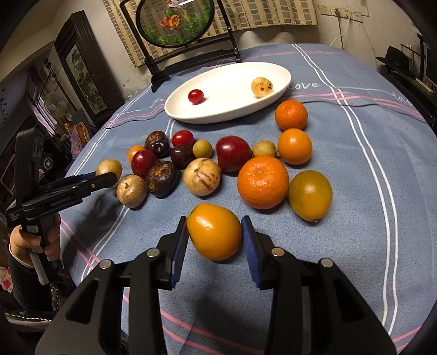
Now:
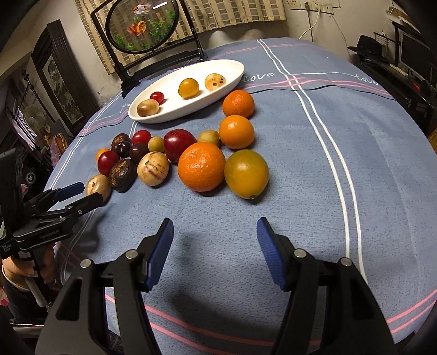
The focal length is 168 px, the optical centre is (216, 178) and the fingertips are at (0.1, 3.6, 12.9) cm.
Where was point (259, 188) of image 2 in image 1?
[323, 212]
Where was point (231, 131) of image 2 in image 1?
[292, 146]
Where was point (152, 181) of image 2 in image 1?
[202, 191]
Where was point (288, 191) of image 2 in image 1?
[344, 215]
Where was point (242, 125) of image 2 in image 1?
[303, 141]
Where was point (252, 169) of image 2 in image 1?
[320, 193]
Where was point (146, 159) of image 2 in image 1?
[196, 166]
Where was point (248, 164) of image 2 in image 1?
[317, 187]
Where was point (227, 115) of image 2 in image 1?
[282, 126]
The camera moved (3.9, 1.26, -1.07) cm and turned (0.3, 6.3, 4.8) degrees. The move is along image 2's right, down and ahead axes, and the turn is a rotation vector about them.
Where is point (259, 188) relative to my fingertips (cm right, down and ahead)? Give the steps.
Same point in image 1: (323, 212)
Lens distortion: too large to triangulate
Depth by eye ≈ 12.5 cm
Right of the camera = (x − centre x) × depth ÷ focal length = (259 − 216) × 12.5 ÷ 168 = 3.2 cm
Down from the camera = (y − centre y) × depth ÷ focal length = (188 − 178) × 12.5 ÷ 168 = 0.7 cm
Offset = (right, down, depth) − fingertips = (3.2, 0.7, 12.5) − (0.1, 3.6, 12.9) = (3.1, -2.9, -0.4) cm
Is that point where the fingertips would close? no
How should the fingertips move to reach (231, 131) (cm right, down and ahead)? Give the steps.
Same point in image 1: (292, 146)
Lens distortion: too large to triangulate
Depth by eye ≈ 16.5 cm
Right of the camera = (x − centre x) × depth ÷ focal length = (231 − 216) × 16.5 ÷ 168 = 1.5 cm
Down from the camera = (y − centre y) × depth ÷ focal length = (131 − 178) × 16.5 ÷ 168 = -4.6 cm
Offset = (right, down, depth) − fingertips = (1.5, -4.6, 16.5) − (0.1, 3.6, 12.9) = (1.4, -8.2, 3.6) cm
Is that point where the fingertips would close? no
